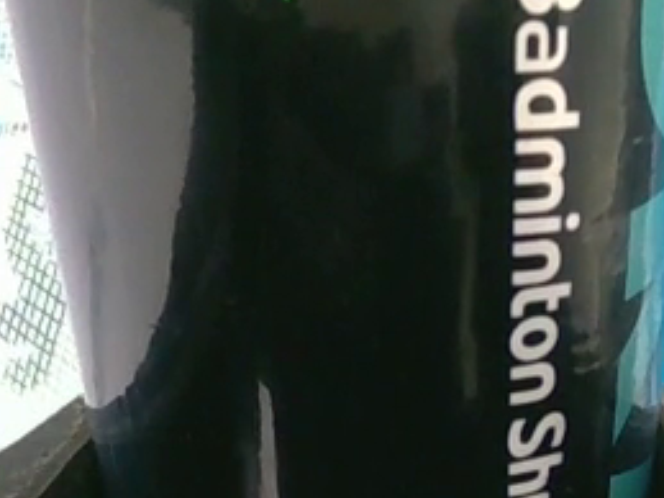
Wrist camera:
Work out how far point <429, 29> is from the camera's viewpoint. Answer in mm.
73

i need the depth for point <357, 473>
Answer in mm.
89

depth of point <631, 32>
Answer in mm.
79

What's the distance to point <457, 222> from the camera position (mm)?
79

